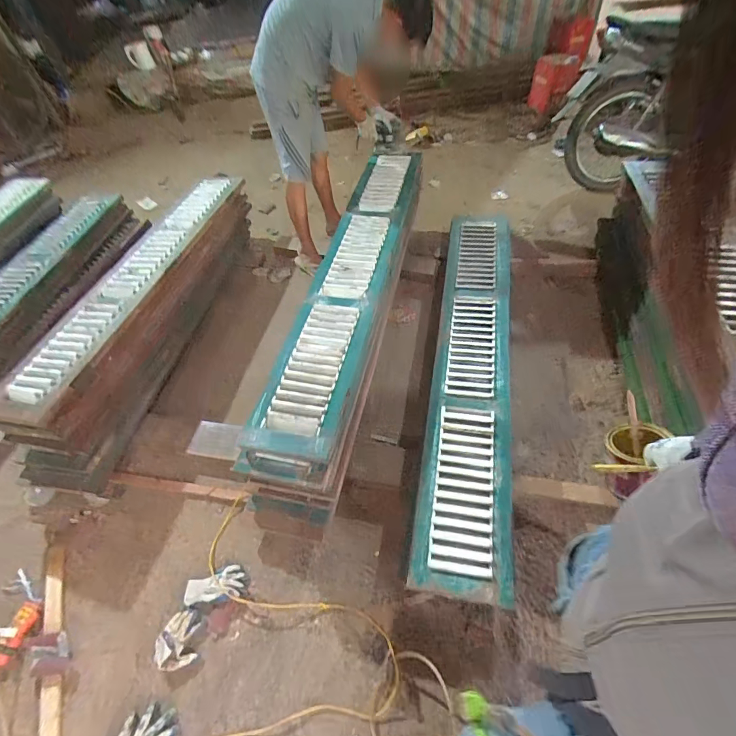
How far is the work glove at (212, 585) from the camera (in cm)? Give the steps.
Endpoints: (183, 596), (248, 576)
Physical size ~ 21.0 cm
Size in pixels = sqrt((248 - 183)**2 + (596 - 576)**2) = 68 px
Focal length ~ 400 px
Depth = focal length * physical size / size in pixels = 400 * 21.0 / 68 = 123.5 cm
